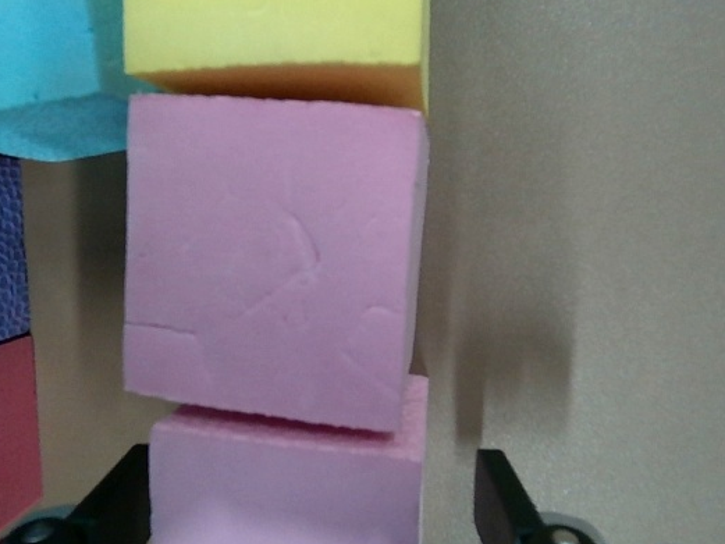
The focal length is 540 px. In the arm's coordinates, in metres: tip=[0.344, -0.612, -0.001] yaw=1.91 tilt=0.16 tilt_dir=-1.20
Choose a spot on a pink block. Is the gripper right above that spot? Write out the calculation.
Pink block: at (288, 509)
Going straight down, the gripper lands at: (319, 476)
Offset right in the image ≈ 0.006 m (as if seen from straight overhead; perspective puts the point's pixel left of the landing spot)
Offset up in the image ≈ 0.018 m (as if seen from straight overhead; perspective puts the point's pixel below the landing spot)
Image right, in the arm's axes = (cos(yaw), sin(yaw)) = (cos(1.91), sin(1.91)) = (-0.333, 0.943)
Image up, in the arm's axes = (-sin(yaw), cos(yaw)) = (-0.943, -0.333)
Move = offset right * image right + offset up * image up = 0.006 * (-0.333, 0.943) + 0.018 * (-0.943, -0.333) = (-0.019, 0.000) m
Target = tip + move = (0.344, -0.612) + (-0.019, 0.000) = (0.325, -0.612) m
Length of the move = sqrt((-0.019)^2 + 0.000^2) = 0.019 m
Lined up (within 0.02 m)? 0.019 < 0.02, so yes
